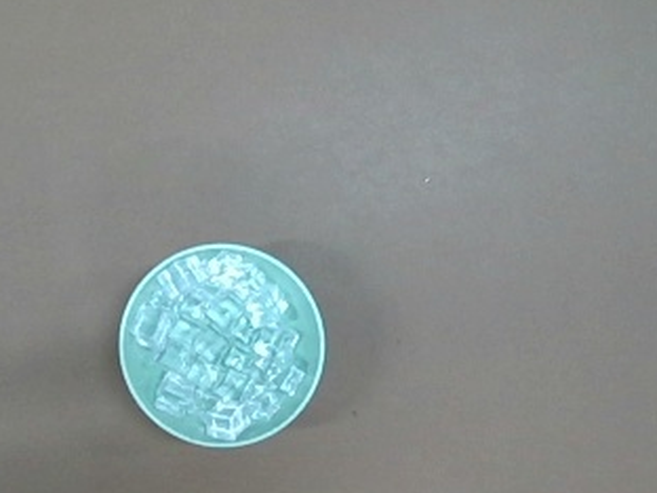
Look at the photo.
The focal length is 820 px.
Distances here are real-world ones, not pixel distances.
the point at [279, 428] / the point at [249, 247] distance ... 13.0 centimetres.
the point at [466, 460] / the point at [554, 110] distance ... 25.7 centimetres.
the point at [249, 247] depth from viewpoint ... 57.7 centimetres.
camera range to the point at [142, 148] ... 57.3 centimetres.
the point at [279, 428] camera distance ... 52.8 centimetres.
